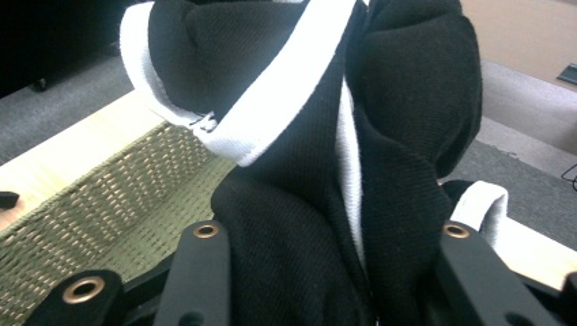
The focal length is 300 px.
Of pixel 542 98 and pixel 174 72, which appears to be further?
pixel 542 98

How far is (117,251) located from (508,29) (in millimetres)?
1501

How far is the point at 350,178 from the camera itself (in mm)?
71

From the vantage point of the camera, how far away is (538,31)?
1098 millimetres

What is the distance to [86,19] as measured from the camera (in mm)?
1436

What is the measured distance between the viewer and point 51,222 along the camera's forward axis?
0.281 meters

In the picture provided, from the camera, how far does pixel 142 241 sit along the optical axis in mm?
370

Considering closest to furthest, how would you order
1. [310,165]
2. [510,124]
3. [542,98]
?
[310,165] → [510,124] → [542,98]

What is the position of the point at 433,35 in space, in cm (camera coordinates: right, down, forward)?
(3.7, -3.2, 7.4)

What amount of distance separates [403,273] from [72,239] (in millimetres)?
357

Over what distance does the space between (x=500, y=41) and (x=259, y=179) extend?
1528 millimetres

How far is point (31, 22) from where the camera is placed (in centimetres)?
127.9

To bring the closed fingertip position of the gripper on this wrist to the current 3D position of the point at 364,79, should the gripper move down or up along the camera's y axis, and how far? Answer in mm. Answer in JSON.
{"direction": "up", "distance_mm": 30}

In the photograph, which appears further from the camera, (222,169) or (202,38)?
(222,169)

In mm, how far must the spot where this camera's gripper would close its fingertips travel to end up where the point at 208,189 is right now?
336

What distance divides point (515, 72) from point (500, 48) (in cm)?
70.5

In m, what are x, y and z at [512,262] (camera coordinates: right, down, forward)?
(0.296, 0.131, 0.385)

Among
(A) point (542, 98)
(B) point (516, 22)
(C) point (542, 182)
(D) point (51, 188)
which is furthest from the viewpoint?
(A) point (542, 98)

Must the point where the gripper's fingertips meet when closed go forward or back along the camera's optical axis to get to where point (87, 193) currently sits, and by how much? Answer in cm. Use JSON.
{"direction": "forward", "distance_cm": 18.6}

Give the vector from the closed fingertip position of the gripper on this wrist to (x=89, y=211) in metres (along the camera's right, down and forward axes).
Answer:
(-0.219, 0.042, 0.198)

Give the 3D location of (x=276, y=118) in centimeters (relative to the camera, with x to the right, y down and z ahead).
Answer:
(-0.2, -1.0, 6.4)

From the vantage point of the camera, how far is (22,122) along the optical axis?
133.9cm

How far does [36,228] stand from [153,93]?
0.955 ft

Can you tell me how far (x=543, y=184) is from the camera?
124.2cm

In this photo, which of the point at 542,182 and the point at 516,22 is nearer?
the point at 516,22

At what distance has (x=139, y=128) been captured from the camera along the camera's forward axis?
494 millimetres

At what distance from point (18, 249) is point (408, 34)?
354 millimetres
